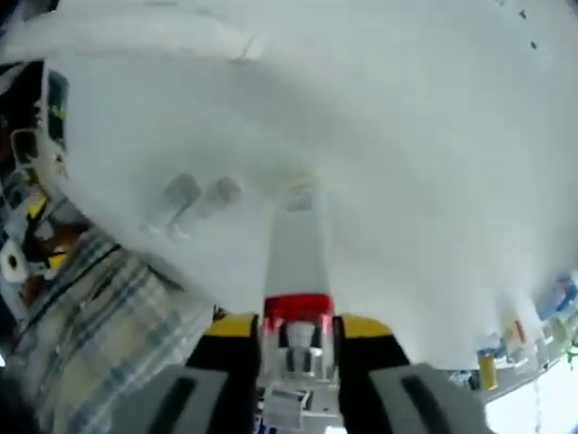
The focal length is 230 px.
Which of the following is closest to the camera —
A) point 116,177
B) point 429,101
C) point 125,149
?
point 429,101

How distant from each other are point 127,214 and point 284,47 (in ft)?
1.080

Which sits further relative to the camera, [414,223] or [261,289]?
[261,289]

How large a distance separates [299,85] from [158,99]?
0.147 m

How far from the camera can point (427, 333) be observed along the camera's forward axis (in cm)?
33.7

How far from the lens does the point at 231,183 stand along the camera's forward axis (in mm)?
213

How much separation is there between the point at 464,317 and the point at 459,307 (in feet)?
0.183

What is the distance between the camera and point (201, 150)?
208 mm

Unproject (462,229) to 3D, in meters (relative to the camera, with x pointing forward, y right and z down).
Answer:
(0.197, 0.196, 0.015)

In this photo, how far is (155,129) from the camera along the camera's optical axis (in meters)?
0.202

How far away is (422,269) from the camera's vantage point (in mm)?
242

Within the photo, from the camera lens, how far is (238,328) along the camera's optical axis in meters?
0.085

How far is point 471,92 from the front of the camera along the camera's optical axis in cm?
12.0

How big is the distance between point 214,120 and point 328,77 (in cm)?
10.8

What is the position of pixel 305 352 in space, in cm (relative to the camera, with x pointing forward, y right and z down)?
(8.2, 0.7, 5.7)

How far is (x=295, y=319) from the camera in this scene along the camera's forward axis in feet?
0.314

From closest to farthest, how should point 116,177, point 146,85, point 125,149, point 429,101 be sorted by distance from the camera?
1. point 429,101
2. point 146,85
3. point 125,149
4. point 116,177

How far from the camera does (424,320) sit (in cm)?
30.9

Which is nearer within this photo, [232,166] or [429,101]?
[429,101]

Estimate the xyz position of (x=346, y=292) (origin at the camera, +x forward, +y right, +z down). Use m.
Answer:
(0.291, 0.078, 0.104)

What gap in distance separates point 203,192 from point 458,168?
250 millimetres

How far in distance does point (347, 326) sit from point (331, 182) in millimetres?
142

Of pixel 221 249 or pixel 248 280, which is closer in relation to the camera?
pixel 221 249
